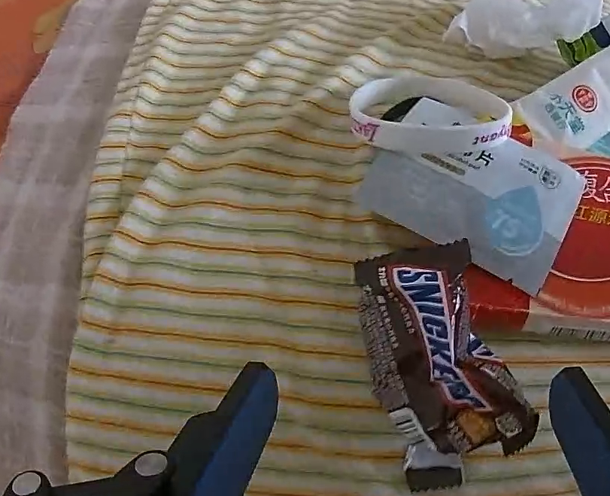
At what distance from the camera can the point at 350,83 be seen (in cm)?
21.2

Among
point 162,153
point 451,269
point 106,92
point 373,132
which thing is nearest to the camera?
point 451,269

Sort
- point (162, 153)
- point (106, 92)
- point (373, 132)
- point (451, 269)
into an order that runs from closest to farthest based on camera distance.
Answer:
point (451, 269) → point (373, 132) → point (162, 153) → point (106, 92)

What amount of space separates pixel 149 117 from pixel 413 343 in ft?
0.51

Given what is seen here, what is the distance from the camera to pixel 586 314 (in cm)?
14.8

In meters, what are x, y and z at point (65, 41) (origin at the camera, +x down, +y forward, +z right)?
(-0.126, 0.245, -0.159)

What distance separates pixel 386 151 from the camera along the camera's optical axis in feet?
0.56

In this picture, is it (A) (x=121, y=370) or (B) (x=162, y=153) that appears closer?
(A) (x=121, y=370)

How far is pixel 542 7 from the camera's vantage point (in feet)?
0.65

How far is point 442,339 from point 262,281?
0.230ft

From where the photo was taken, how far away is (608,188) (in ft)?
0.53

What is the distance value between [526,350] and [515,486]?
0.05 m

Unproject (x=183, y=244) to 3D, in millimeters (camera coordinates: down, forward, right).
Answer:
(-1, 180, -48)

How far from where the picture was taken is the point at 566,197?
15.5 centimetres

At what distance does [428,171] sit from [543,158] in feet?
0.16

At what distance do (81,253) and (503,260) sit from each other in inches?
6.62

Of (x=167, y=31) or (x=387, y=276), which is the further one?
(x=167, y=31)

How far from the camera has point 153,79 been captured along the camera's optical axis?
0.22 m

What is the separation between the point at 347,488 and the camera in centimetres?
14.4

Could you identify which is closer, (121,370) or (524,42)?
(121,370)

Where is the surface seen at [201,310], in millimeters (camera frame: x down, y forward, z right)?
(23, 170, -39)

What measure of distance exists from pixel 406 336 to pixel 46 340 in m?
0.14

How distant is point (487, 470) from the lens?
0.473 feet
